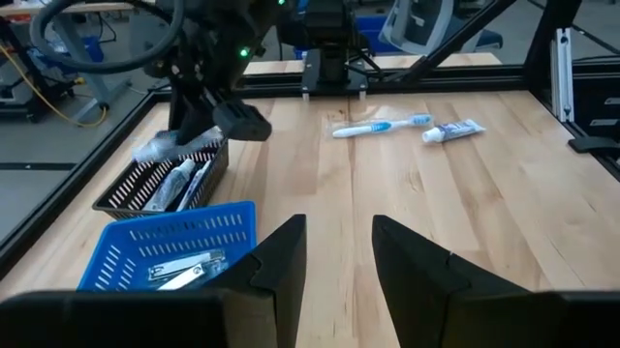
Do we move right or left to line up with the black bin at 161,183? Left
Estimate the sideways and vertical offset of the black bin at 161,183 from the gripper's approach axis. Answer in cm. 22.3 cm to the left, then 10.2 cm down
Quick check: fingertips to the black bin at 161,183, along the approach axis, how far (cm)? Approx. 31.0 cm
